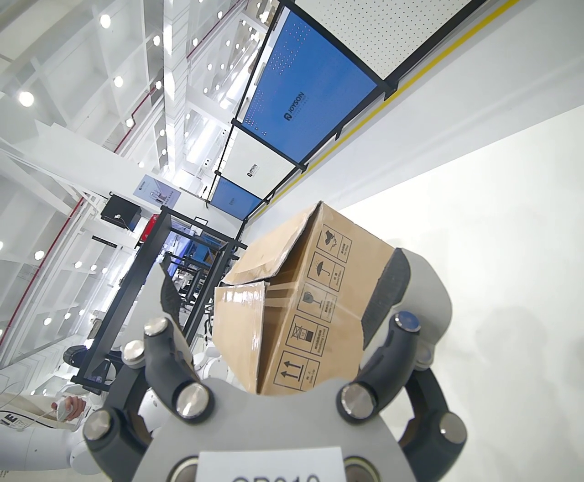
Relative to the camera, is pixel (289, 131) nearer than pixel (389, 45)?
nope
Is pixel (44, 168) or is pixel (399, 36) the farther one from the camera? Tell me briefly.
Looks like pixel (44, 168).
What's the camera depth reading for pixel (127, 214), in metres? Answer in a sentence.
The depth is 3.38 m.
What's farther from the viewpoint: pixel (348, 35) or pixel (269, 107)? Answer in a sentence.
Pixel (269, 107) sits farther back.
Please give distance of pixel (127, 214) from pixel (289, 131). (in metres) Tell me briefly.
Just about 2.75 m.
